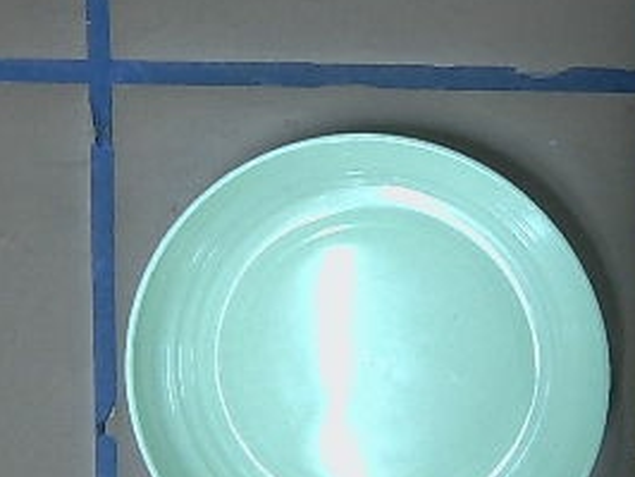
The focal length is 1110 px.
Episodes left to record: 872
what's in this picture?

A shiny mint-green plate sits on a grey surface marked with crossing strips of blue tape, with part of the plate cut off at the bottom of the frame.

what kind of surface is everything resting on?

It's a flat grey surface with worn blue tape lines on it.

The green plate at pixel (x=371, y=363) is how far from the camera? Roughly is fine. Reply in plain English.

Maybe 48cm.

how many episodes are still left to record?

There are 872 episodes left to record.

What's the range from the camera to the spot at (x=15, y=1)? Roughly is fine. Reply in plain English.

Its depth is about 50cm.

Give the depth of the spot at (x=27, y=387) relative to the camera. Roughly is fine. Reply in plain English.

Estimated at 52cm.

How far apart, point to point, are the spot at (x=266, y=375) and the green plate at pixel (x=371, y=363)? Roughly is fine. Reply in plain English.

Around 5cm.

